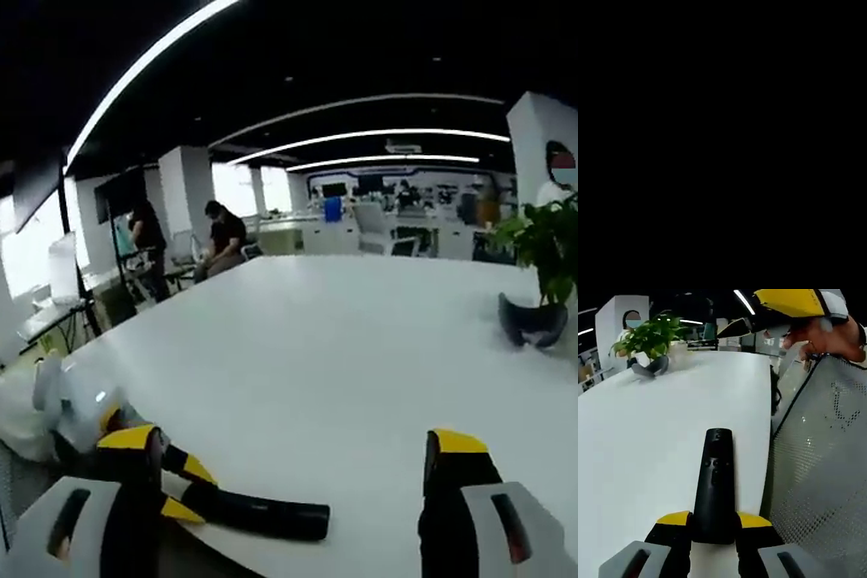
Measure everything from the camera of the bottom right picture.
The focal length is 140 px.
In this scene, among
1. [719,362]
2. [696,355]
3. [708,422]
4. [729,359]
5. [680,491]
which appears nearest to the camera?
[680,491]

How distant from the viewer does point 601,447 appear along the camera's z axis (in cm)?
18.6

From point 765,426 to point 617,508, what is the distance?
0.253 meters

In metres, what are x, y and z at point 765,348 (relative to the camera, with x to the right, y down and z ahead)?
(1.964, -3.854, 5.236)

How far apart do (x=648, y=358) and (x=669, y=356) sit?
0.364 feet

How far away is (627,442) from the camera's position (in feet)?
0.650

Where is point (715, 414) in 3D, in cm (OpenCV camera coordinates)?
(-1.4, -3.5, 26.2)

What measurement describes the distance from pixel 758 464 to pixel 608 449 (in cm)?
24.5

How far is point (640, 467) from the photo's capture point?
0.530 ft

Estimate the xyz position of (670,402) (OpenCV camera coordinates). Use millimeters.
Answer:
(-120, -74, 308)

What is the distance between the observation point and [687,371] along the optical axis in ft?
1.810

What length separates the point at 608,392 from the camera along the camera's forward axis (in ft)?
1.455

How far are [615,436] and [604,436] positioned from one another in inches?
1.36

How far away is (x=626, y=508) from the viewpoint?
0.369 ft

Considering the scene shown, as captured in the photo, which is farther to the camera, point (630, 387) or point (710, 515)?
point (630, 387)

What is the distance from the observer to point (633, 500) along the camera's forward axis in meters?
0.123

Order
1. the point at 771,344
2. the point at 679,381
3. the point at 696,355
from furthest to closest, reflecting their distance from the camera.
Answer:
the point at 771,344, the point at 696,355, the point at 679,381

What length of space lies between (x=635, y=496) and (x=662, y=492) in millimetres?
36

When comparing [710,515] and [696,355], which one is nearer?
[710,515]

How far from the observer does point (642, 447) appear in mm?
190

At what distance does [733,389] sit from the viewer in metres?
0.368

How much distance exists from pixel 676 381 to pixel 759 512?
17.66 inches

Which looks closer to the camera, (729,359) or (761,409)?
(761,409)
